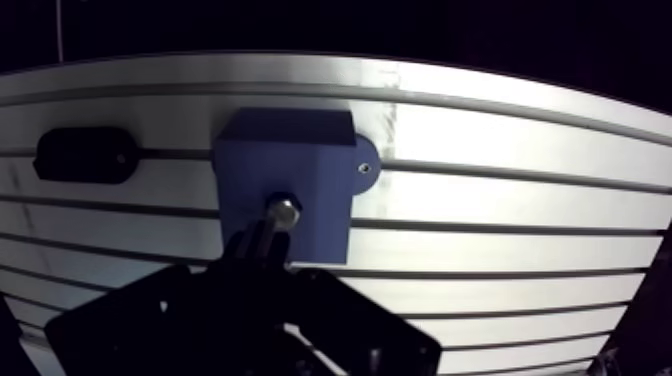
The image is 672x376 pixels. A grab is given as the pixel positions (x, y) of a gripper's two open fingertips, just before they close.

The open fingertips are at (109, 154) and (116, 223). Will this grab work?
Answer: No

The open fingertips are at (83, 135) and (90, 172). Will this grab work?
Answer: No

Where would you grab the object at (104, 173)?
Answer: [[81, 116], [93, 189]]

